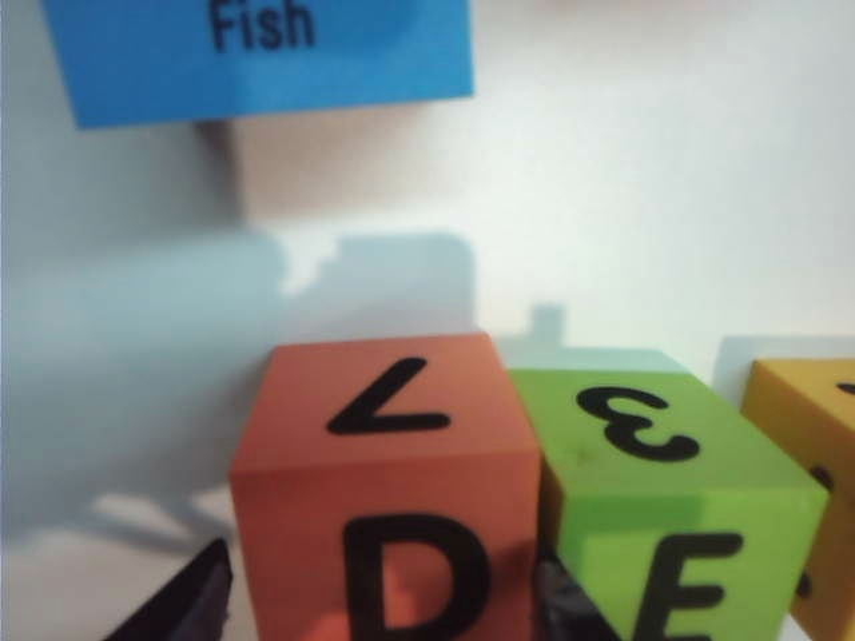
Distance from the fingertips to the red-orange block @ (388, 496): 10 mm.
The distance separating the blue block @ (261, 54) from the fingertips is 75 mm.
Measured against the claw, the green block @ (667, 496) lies right.
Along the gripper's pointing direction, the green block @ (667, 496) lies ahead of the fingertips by 14 mm.
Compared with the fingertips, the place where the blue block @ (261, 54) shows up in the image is higher.
